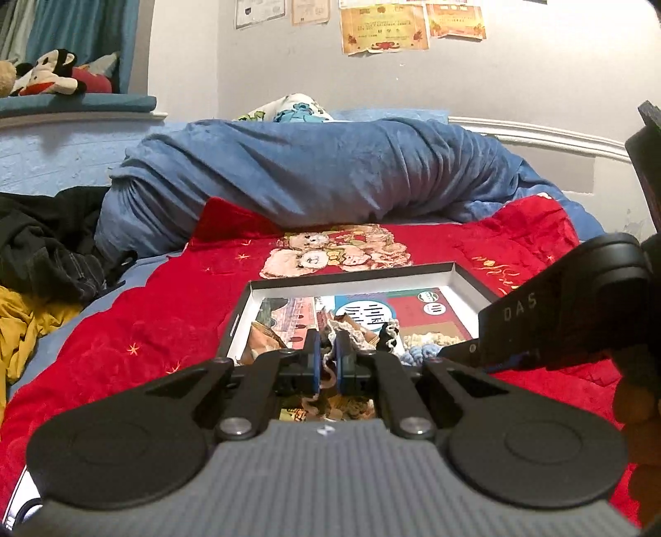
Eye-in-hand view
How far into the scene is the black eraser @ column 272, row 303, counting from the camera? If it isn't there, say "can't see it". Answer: can't see it
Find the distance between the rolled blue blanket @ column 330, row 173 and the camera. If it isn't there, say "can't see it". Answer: 70.3 cm.
